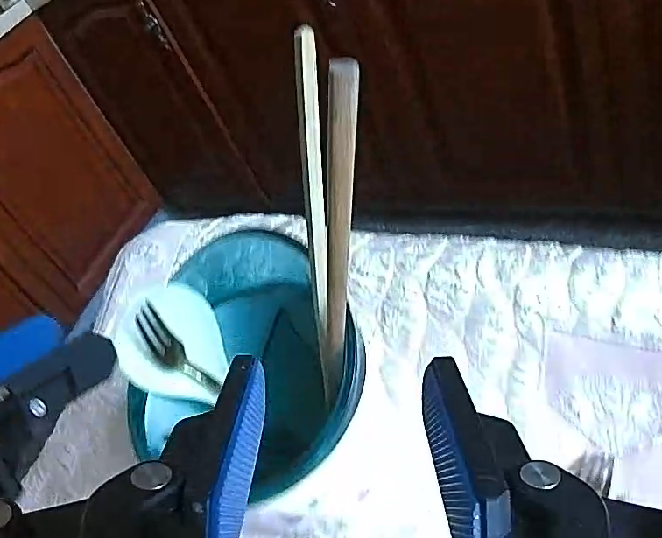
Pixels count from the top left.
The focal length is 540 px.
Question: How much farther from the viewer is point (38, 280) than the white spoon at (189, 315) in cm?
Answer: 92.9 cm.

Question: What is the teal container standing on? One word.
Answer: Cloth

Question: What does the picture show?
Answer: A gripper is near a teal container holding two wooden sticks, a pale spoon and a fork, on a light patterned cloth in front of dark wooden cabinets.

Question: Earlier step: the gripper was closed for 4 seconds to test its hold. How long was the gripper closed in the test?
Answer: It was closed for 4 seconds.

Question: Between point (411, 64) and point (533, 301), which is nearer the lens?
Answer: Point (533, 301).

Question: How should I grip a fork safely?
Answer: Hold it by the handle and keep clear of the tines.

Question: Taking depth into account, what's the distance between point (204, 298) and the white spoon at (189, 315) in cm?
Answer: 1.2 cm.

